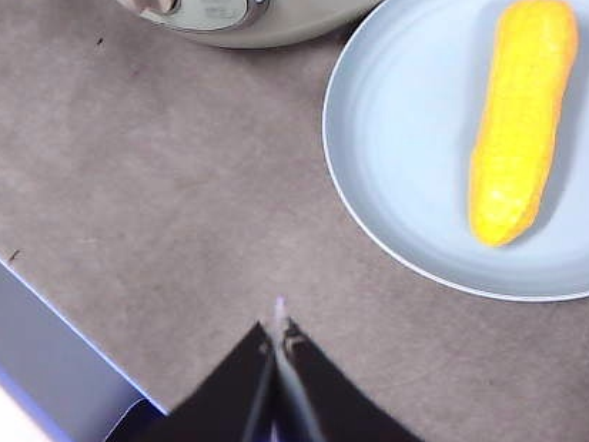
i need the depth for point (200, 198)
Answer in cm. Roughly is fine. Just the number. 38
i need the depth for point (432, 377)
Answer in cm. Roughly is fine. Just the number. 32
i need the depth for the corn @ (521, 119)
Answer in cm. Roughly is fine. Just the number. 31
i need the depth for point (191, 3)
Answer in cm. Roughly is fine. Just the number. 34
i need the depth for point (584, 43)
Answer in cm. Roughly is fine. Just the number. 35
